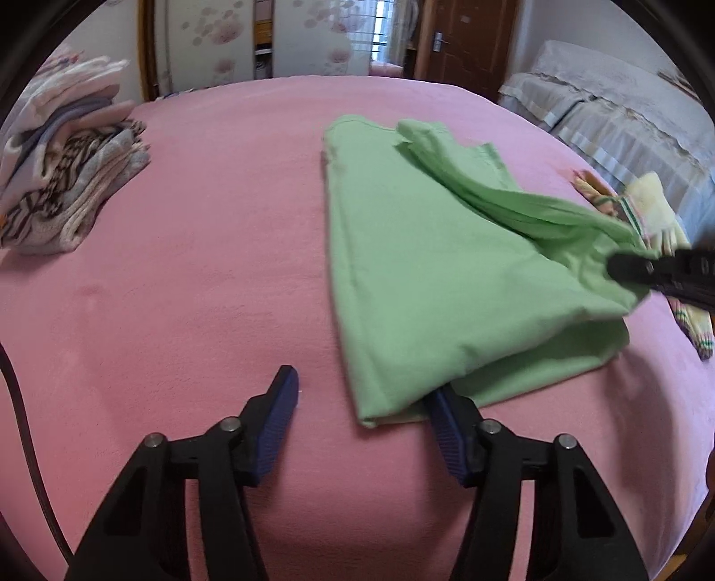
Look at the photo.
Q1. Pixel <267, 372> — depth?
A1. ~0.115 m.

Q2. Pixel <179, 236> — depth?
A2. ~0.166 m.

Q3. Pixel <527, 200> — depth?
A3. ~0.160 m.

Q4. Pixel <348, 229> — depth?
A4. ~0.151 m.

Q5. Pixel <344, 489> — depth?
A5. ~0.088 m.

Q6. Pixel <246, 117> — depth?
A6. ~0.394 m.

